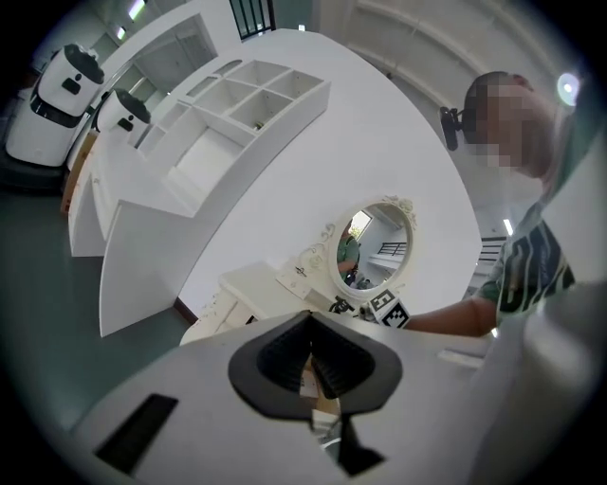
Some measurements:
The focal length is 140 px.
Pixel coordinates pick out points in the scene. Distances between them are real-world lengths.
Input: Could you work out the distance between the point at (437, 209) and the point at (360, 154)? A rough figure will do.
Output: about 27 in
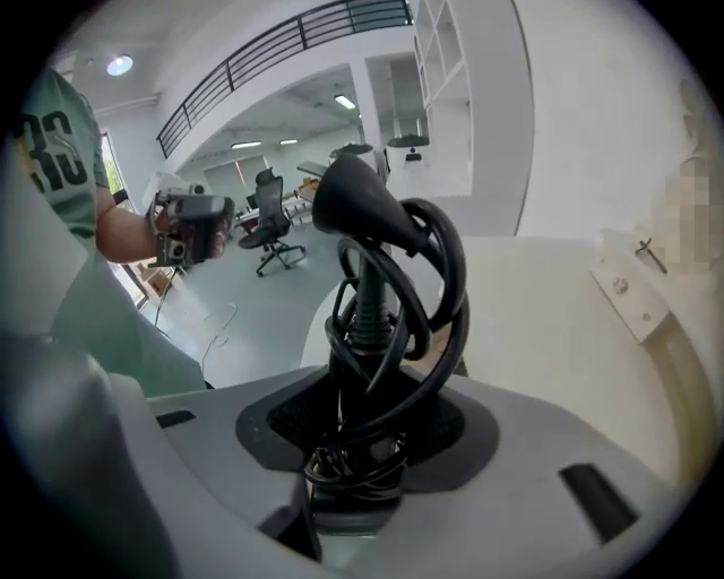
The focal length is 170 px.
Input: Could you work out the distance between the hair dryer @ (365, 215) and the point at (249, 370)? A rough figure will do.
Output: about 53 in
